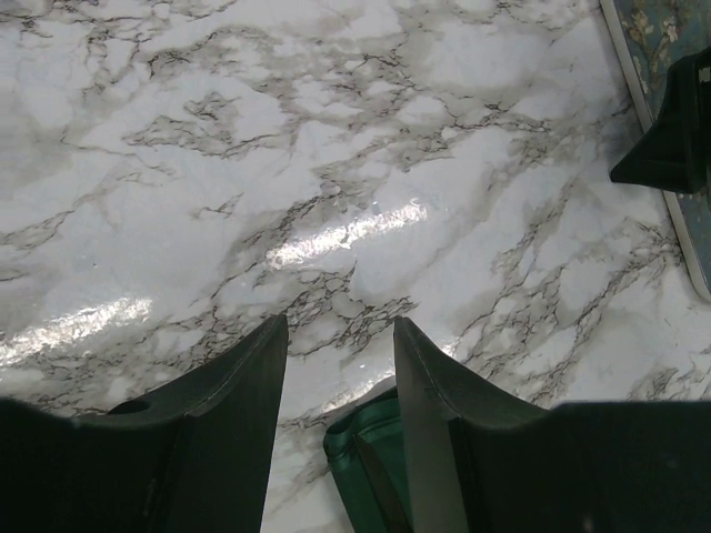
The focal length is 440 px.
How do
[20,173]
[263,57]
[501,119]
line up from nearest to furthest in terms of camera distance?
1. [20,173]
2. [263,57]
3. [501,119]

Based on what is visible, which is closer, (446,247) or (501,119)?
(446,247)

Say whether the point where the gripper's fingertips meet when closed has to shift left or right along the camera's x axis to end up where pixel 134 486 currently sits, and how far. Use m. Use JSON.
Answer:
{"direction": "left", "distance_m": 0.021}

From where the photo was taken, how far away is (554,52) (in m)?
0.390

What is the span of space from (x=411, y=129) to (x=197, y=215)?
17.0 cm

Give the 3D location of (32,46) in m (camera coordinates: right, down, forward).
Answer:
(-0.183, -0.127, 0.242)

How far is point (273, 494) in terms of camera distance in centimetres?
28.2

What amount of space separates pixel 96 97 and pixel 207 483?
10.36 inches

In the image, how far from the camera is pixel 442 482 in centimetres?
6.0

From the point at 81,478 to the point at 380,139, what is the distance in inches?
12.01

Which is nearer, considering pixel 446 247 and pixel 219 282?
pixel 219 282

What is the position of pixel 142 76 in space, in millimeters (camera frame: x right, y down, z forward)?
(-131, -119, 262)

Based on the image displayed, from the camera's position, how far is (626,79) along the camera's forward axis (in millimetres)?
420

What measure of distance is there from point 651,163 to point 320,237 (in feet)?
0.948

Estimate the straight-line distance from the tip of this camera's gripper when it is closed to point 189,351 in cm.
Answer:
15.5

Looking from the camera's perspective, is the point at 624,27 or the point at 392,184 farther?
the point at 624,27

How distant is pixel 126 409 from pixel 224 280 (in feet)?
0.686

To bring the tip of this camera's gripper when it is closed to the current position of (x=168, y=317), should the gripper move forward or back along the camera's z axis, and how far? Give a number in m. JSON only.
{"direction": "forward", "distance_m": 0.114}

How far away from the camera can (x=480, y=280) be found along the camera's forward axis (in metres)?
0.349

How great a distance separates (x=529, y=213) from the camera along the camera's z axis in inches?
14.59

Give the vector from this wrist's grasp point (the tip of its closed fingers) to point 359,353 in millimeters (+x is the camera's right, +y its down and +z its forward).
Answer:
(7, 39, 159)

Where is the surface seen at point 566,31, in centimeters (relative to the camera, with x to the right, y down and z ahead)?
(19.1, -22.1, 39.6)

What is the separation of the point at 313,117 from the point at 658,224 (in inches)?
14.25

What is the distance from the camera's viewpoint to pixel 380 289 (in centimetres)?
31.6

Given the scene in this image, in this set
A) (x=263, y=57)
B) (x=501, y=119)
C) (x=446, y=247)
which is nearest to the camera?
(x=263, y=57)

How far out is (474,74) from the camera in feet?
1.165

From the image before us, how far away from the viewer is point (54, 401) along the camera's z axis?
0.785ft
